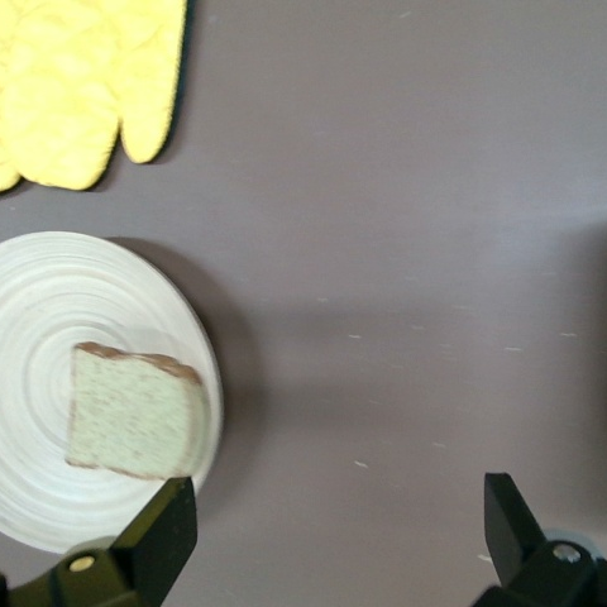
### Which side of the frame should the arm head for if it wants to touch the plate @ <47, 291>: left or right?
Left

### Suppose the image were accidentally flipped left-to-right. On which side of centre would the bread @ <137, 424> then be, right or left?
Right

